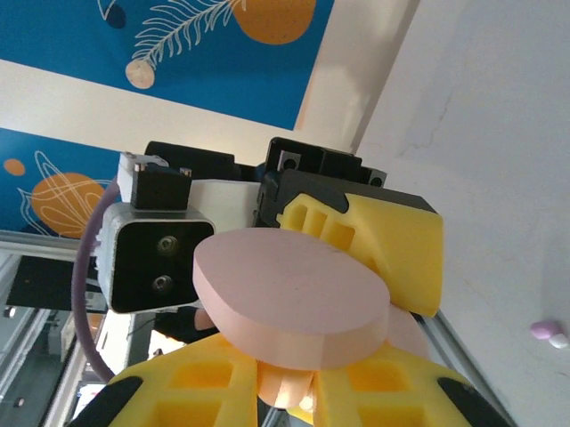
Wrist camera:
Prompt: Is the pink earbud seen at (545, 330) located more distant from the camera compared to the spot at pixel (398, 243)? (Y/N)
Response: Y

